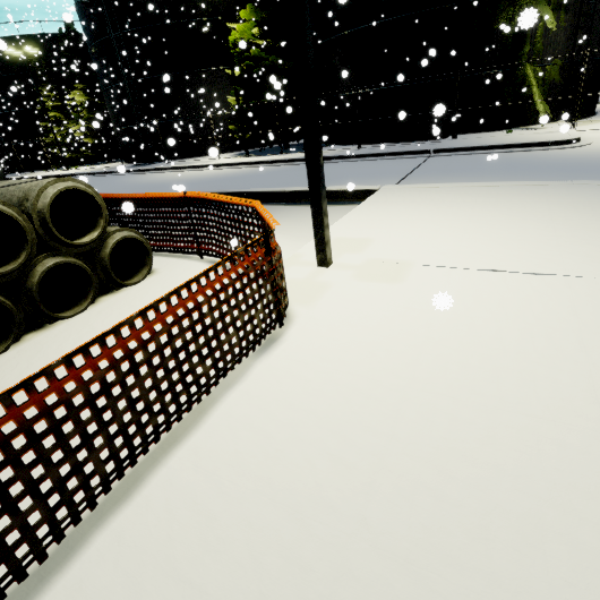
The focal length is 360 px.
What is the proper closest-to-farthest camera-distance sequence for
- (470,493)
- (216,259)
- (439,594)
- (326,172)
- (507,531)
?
(439,594)
(507,531)
(470,493)
(216,259)
(326,172)

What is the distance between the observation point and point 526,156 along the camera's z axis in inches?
501

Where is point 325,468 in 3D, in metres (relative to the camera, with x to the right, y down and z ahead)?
(0.17, 1.10, 2.42)

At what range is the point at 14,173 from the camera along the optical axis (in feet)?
133

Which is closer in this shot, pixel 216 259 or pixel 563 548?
pixel 563 548

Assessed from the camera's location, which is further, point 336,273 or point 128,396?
point 336,273

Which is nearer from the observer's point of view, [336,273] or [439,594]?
[439,594]

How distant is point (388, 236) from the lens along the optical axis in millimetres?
6261

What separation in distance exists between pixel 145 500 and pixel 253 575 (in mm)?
884

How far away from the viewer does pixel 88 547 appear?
2153 millimetres

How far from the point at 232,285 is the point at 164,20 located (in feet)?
102

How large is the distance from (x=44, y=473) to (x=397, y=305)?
3392 mm

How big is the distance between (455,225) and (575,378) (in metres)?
4.03

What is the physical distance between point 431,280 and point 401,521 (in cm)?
314

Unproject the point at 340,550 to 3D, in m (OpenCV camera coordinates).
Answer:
(0.21, 1.32, 1.97)

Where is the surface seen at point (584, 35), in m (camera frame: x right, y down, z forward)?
(13.15, -12.23, 16.23)

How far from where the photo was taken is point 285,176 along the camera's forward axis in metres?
15.6

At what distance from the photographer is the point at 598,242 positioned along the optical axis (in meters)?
4.96

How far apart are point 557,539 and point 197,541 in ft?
6.25

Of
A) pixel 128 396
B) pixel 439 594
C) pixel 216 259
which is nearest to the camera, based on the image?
pixel 439 594

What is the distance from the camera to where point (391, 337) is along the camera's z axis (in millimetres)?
3598

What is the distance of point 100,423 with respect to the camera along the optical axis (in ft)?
7.40

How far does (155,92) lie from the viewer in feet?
89.9
